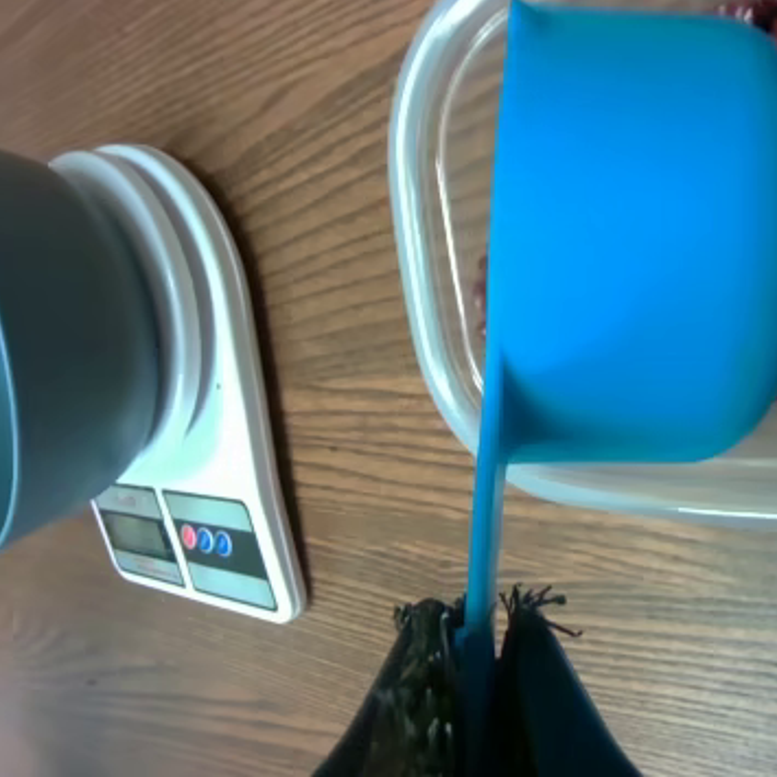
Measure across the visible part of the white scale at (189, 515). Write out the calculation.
Actual size ~ 21.8 cm
Edges: (122, 144), (209, 603)
Size in pixels = sqrt((209 - 122)**2 + (603 - 144)**2) = 467 px
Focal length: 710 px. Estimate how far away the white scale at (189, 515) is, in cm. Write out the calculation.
Depth = focal length * actual size / size in pixels = 710 * 21.8 / 467 = 33.1 cm
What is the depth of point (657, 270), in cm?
10.6
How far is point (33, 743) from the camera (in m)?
0.57
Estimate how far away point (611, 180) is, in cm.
10.6
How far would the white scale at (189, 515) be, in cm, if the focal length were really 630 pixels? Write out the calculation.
Depth = focal length * actual size / size in pixels = 630 * 21.8 / 467 = 29.4 cm
